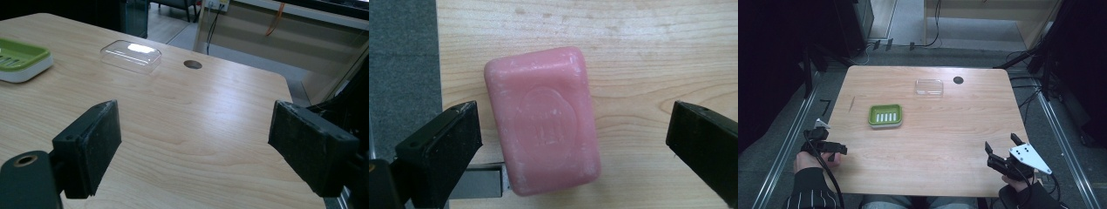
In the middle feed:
Question: Could you tell me how long the pink soap bar seen at [543, 121] is in the real world (m)?
Answer: 0.073

Question: distance from camera to the wooden table seen at [638, 52] (m)?
Answer: 0.126

Question: How wide must the gripper open to fit around the pink soap bar seen at [543, 121] (m)?
Answer: 0.049

Question: Find the distance between the pink soap bar seen at [543, 121] and the wooden table seen at [638, 52]. (in m)
Answer: 0.081

